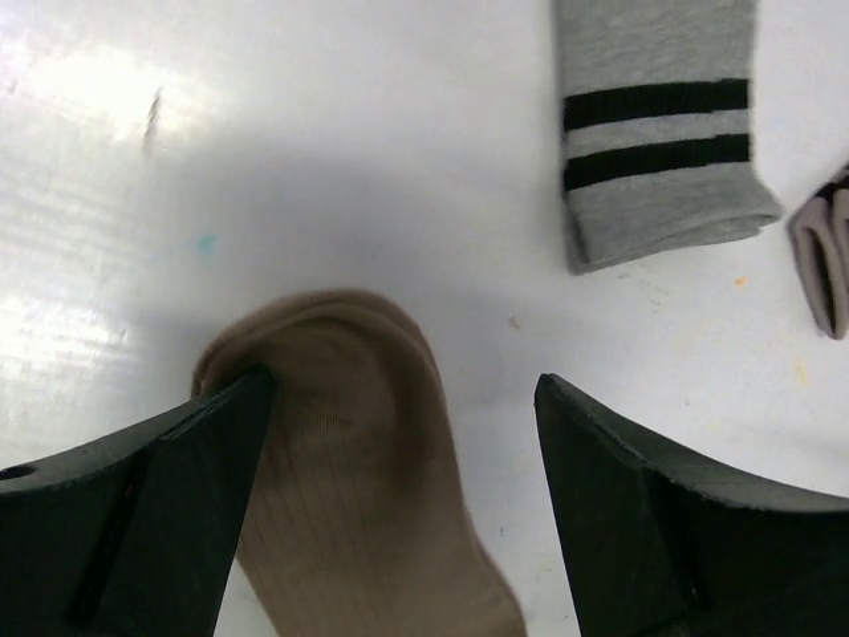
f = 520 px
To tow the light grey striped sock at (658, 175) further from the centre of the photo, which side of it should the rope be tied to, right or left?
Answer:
Right.
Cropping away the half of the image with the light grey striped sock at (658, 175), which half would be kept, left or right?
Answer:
Left.
